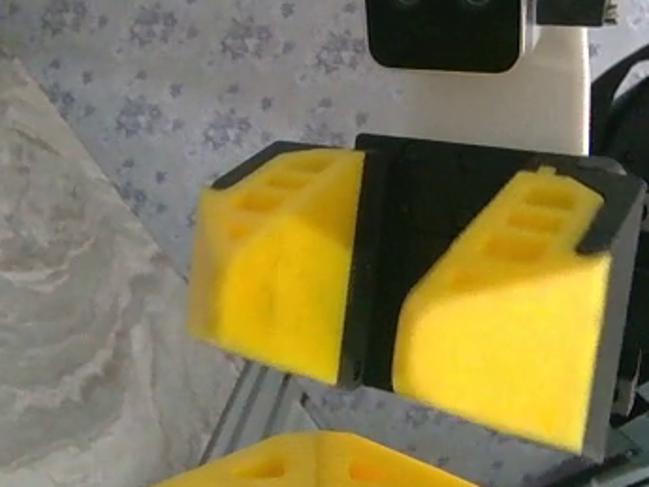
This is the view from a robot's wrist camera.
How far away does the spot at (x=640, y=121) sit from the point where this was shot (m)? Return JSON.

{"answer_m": 0.241}

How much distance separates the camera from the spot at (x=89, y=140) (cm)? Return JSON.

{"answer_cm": 70.9}

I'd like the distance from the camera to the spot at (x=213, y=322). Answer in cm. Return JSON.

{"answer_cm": 13.2}

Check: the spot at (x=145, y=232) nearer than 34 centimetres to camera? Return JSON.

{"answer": false}

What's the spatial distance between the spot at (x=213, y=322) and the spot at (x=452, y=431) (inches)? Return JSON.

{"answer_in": 26.2}

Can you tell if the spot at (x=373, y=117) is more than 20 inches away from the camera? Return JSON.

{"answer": true}

